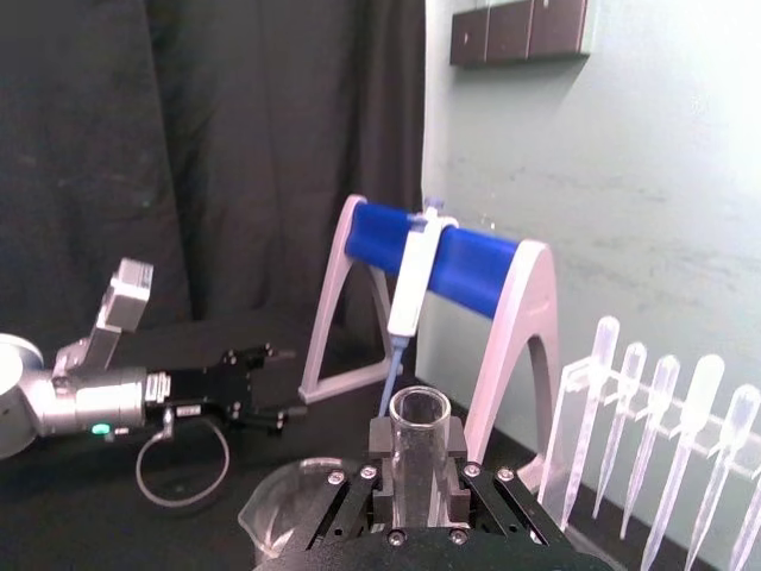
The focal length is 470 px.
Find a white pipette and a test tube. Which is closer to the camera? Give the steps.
White pipette: pixel (709, 371), depth ≈ 29.2 cm
Test tube: pixel (421, 411), depth ≈ 14.7 cm
Compare the depths: 14.7 < 29.2
Closer: test tube
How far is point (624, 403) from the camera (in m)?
0.339
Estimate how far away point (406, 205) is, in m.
0.961
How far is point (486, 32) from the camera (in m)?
0.786
